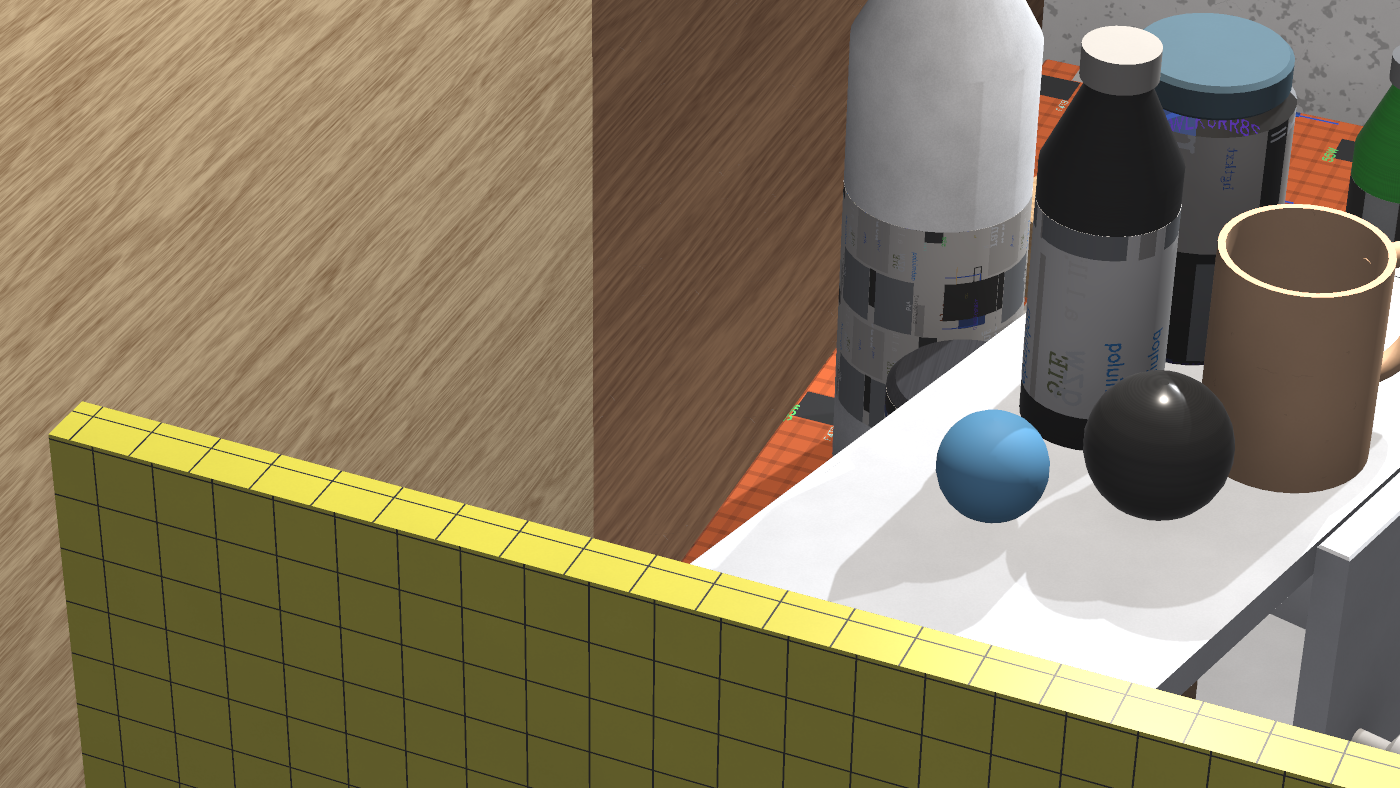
### In this picture, how far from the camera is the bottle at 1101,237 (m)?
1.35

### how far is it the ball at 992,466 to the point at 1320,701
[m]
0.17

### Which is further off, the ball at 992,466 or the point at 513,213?
point at 513,213

### From this vantage point, how far off is the point at 567,499 (m)?
2.39

### Depth comparison between the point at 1320,701 and the point at 882,331: which is farther?
point at 882,331

### Find the depth of the point at 1360,212. [m]
1.80

